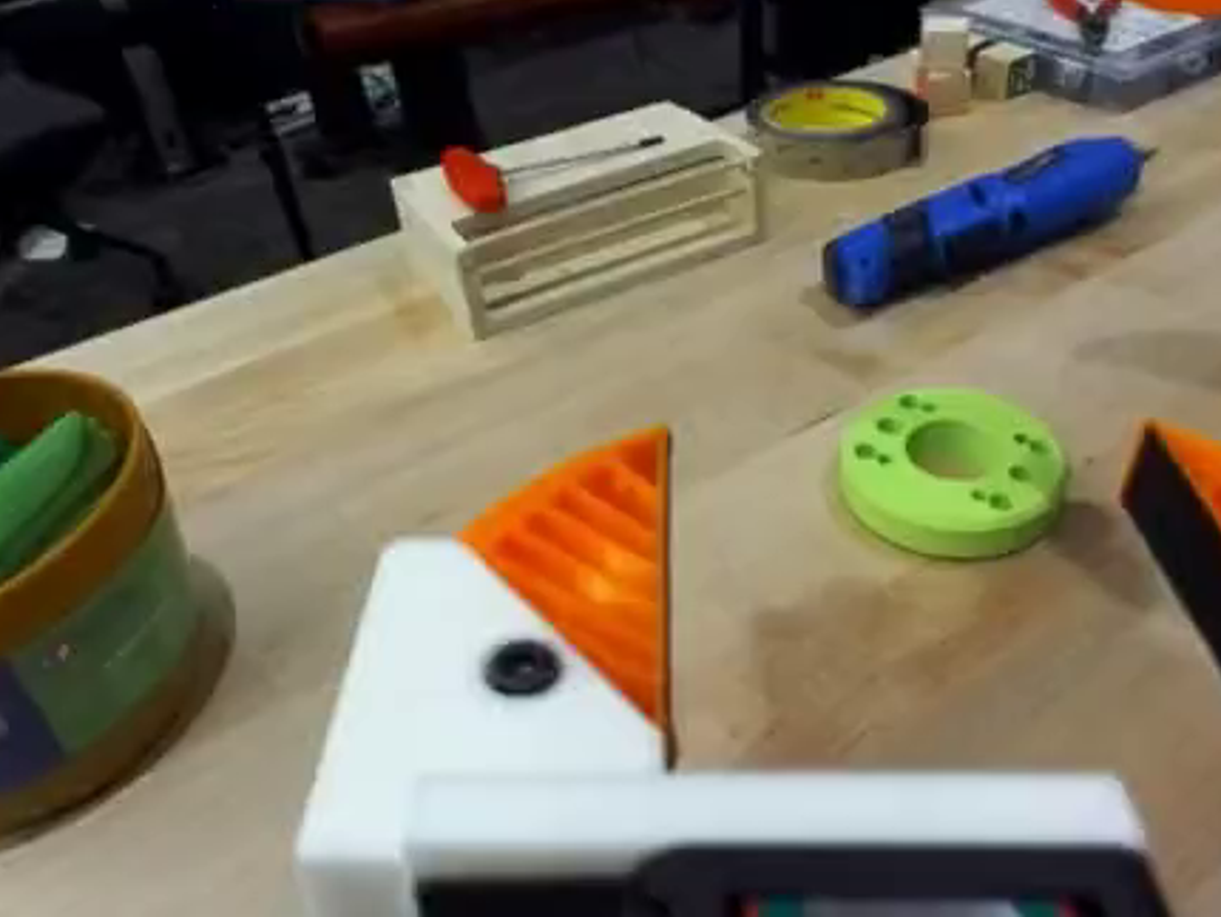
* **distance from the screwdriver seen at (475, 177) to the lime-green disc seen at (955, 472) (centimeters):** 29.2
* **gripper opening for the lime-green disc (centimeters):** 8.5
* **farther from viewpoint the screwdriver seen at (475, 177) vs the lime-green disc:** screwdriver
